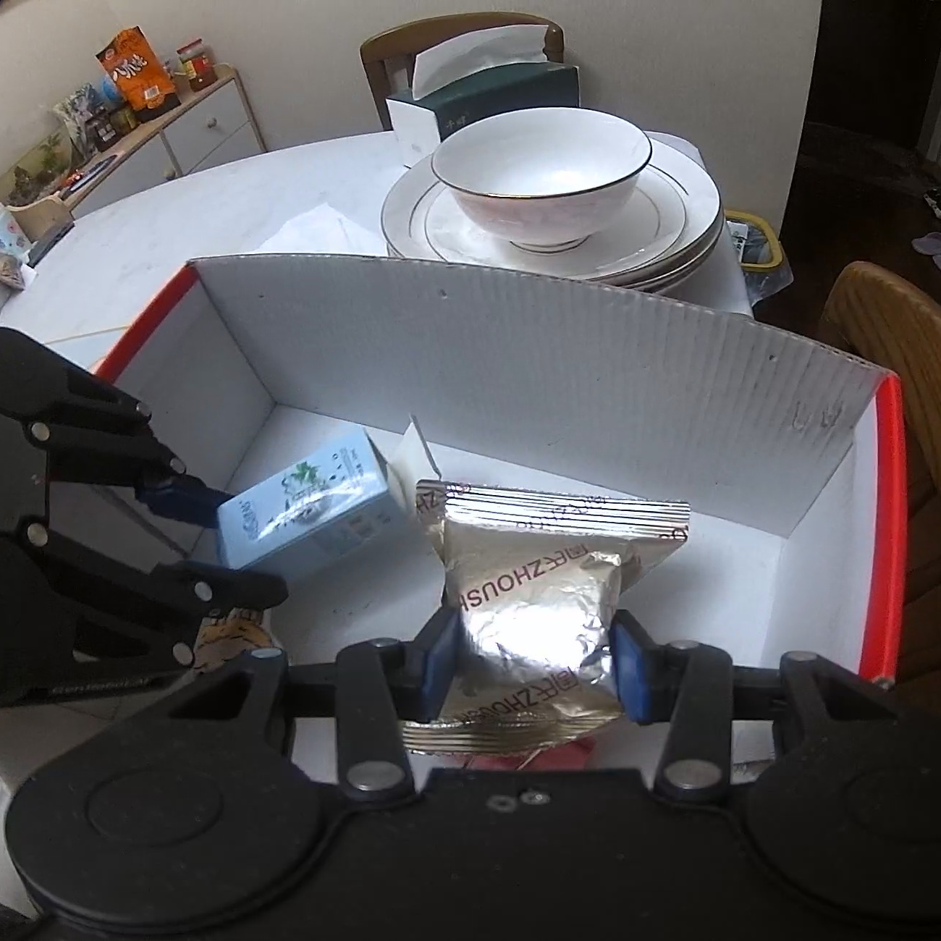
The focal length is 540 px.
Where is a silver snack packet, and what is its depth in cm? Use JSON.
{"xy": [538, 567], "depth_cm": 14.6}
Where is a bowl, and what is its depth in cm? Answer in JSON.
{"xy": [541, 178], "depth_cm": 27.3}
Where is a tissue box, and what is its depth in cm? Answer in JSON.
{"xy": [421, 122], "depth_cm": 34.4}
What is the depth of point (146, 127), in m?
0.721
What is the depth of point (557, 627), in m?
0.134
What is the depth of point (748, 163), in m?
0.979
